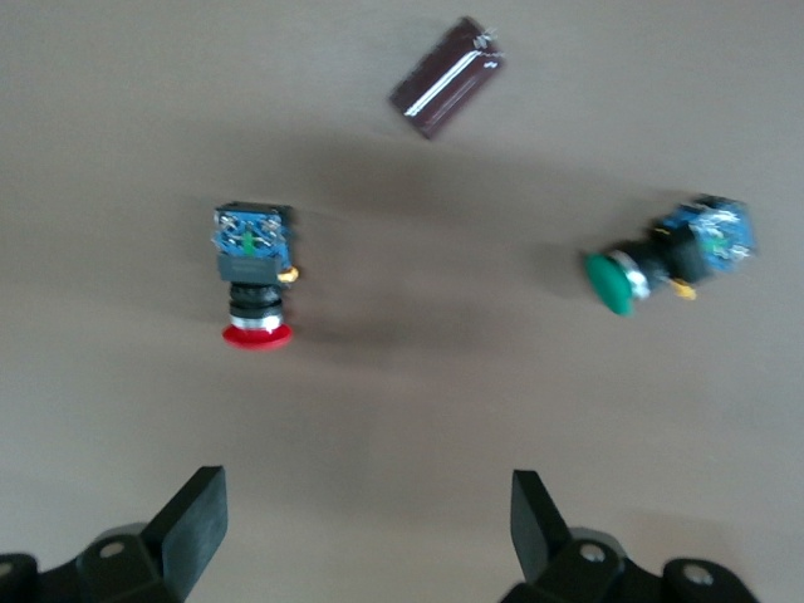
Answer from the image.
Prompt: Checking: how far is the green-capped button from my camera right now?
[A] 38.2 centimetres
[B] 56.4 centimetres
[C] 25.8 centimetres
Response: C

Prompt: Does reaching the green-capped button mean moving the hand left or right?
[A] right
[B] left
Response: A

Prompt: Find the gripper-frame vertical offset from the pointing axis to the green-capped button.
[A] down by 7.4 centimetres
[B] up by 7.4 centimetres
Response: B

